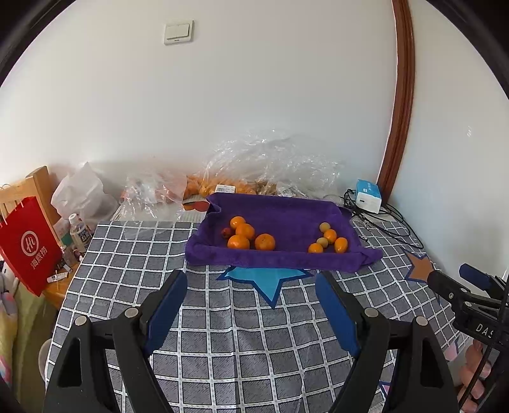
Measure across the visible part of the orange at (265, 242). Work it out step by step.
Physical size ≈ 4.0 cm
Endpoints: (254, 242), (275, 242)
Apparent size = 275 − 254 = 21 px
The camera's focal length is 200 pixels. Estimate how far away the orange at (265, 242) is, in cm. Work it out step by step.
Distance = focal length × physical size ÷ apparent size = 200 × 4.0 ÷ 21 = 38.1 cm
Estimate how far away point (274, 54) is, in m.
0.42
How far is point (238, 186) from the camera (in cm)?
55.2
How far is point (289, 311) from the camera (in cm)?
28.4
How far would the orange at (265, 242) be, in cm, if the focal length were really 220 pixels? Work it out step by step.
Distance = focal length × physical size ÷ apparent size = 220 × 4.0 ÷ 21 = 41.9 cm
